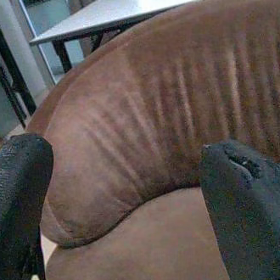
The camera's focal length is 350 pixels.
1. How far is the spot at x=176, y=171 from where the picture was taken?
30.8 inches
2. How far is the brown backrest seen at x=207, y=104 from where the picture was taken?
28.3 inches
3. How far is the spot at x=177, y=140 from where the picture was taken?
29.6 inches
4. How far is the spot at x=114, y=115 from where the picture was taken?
28.9 inches
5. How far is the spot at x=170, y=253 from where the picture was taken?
25.0 inches
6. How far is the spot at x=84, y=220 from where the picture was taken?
27.9 inches
